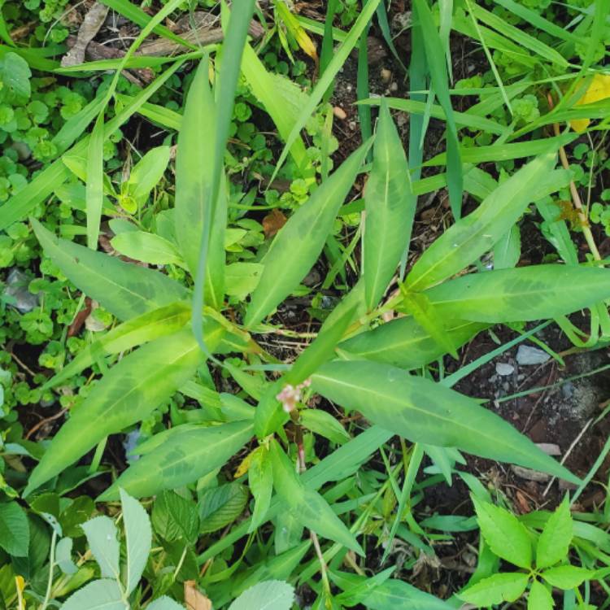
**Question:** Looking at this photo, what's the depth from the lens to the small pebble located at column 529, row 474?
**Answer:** about 17.9 in

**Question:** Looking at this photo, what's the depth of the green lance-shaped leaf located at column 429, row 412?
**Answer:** about 11.9 in

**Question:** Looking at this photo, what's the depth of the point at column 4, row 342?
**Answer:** about 17.6 in

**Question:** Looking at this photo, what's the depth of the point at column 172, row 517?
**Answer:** about 15.1 in

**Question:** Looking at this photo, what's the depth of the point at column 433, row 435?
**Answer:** about 11.9 in

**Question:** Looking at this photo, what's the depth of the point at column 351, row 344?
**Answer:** about 13.1 in

